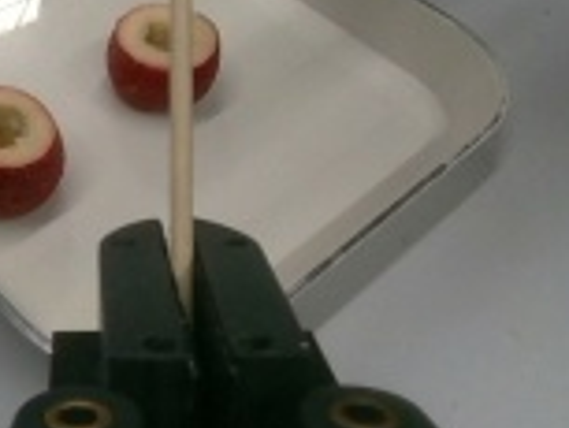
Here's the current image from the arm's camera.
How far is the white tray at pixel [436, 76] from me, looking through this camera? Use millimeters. about 243 millimetres
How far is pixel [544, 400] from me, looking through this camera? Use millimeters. about 193 millimetres
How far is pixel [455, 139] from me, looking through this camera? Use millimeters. about 231 millimetres
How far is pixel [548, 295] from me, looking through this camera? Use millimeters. about 212 millimetres
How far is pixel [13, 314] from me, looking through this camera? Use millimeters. about 152 millimetres
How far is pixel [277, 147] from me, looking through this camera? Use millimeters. about 219 millimetres
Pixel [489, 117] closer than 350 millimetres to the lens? yep
